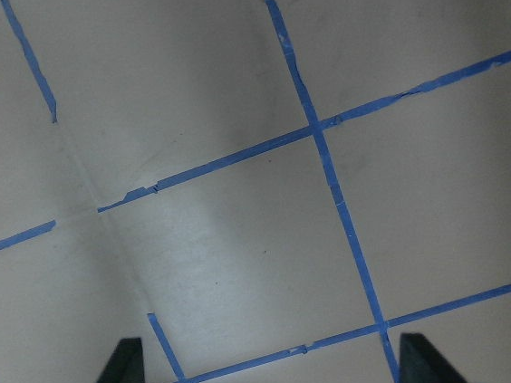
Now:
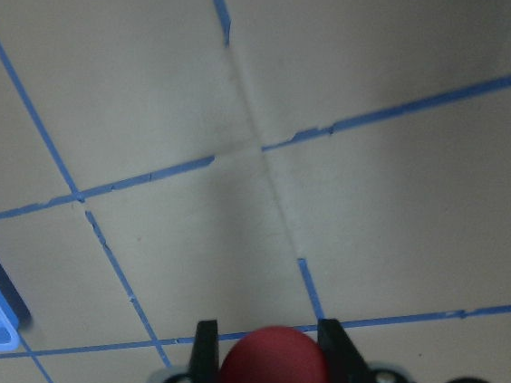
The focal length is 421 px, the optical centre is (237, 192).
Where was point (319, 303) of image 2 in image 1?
[174, 358]
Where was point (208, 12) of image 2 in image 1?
[34, 92]
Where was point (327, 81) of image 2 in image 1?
[145, 146]
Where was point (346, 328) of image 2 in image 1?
[205, 380]
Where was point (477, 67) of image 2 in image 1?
[261, 127]
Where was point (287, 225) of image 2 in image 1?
[132, 281]
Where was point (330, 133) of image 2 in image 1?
[155, 191]
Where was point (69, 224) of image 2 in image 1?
out of view
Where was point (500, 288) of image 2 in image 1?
[328, 319]
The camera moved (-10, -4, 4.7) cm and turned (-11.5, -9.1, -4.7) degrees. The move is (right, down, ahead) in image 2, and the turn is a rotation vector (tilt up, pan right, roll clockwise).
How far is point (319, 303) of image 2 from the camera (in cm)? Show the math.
Match in image 1: (174, 358)
Lens distortion: small
Corrected for the turn = (174, 358) rotated by (11.5, 9.1, 4.7) degrees = (234, 262)
Disparity in x = 234 - 319 = -85 px
Pixels from centre = 234 - 237 = -3 px
Depth = (focal length * move right - pixels from centre * move ahead) / disparity = (421 * (-10) - (-3) * 4.7) / (-85) = (-4210 - (-14.1)) / (-85) = -4195.9 / (-85) = 49.4 cm
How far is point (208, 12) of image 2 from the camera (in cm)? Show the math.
Match in image 1: (34, 92)
Lens distortion: small
Corrected for the turn = (34, 92) rotated by (11.5, 9.1, 4.7) degrees = (112, -8)
Disparity in x = 112 - 208 = -96 px
Pixels from centre = 112 - 237 = -125 px
Depth = (focal length * move right - pixels from centre * move ahead) / disparity = (421 * (-10) - (-125) * 4.7) / (-96) = (-4210 - (-587.5)) / (-96) = -3622.5 / (-96) = 37.7 cm
